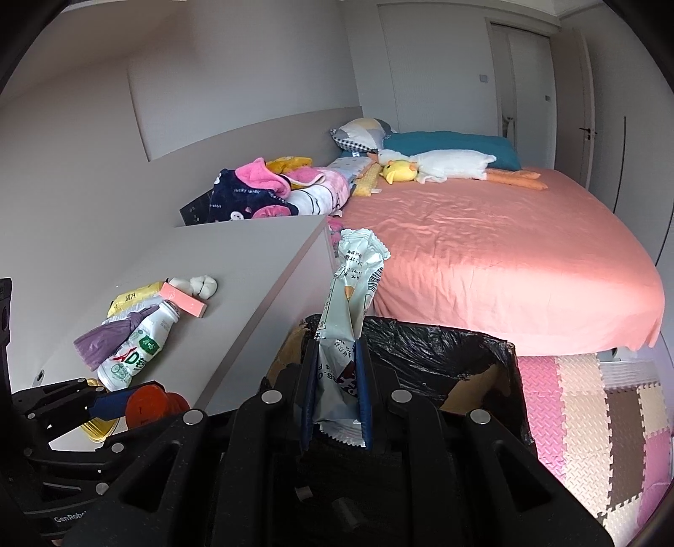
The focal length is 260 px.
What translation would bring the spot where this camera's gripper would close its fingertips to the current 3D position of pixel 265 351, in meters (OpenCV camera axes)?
(-0.096, 0.052, 0.194)

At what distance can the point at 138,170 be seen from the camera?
1.615 ft

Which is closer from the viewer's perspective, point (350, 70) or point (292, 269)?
point (292, 269)

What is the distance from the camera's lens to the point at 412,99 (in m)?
2.180

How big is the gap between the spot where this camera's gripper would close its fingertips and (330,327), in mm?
15

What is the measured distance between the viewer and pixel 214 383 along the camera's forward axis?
0.766ft

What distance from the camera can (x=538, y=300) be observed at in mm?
704

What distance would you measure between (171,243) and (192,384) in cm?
47.1

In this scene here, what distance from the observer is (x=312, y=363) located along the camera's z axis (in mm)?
103

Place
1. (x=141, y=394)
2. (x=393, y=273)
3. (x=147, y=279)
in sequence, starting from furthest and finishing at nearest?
(x=393, y=273)
(x=147, y=279)
(x=141, y=394)

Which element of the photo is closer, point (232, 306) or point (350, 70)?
point (232, 306)

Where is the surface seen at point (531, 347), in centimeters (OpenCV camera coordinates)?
(78.6, 26.0, 81.0)

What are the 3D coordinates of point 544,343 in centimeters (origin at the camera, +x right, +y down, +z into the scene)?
(83.0, 23.9, 77.3)

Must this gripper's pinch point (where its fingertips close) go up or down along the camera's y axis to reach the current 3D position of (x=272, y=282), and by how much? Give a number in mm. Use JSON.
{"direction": "up", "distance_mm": 38}

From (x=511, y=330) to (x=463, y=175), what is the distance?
3.244 ft

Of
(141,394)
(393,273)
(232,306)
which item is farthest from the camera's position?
(393,273)

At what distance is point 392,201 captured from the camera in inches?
47.00

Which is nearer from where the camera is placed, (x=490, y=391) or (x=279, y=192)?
(x=490, y=391)

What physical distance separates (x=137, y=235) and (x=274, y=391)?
70.5 centimetres

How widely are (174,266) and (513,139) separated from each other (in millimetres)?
4390

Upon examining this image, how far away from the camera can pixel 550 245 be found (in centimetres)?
73.8

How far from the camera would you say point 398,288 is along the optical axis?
0.878m

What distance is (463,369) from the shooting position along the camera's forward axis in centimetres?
34.1

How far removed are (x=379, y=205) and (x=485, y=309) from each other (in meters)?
0.674

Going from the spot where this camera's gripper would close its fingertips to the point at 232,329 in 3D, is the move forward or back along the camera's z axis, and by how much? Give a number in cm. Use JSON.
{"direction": "forward", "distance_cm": 15.3}

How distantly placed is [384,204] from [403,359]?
3.100ft

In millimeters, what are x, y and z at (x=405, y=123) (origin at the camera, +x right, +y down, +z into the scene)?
(739, -1756, 2379)
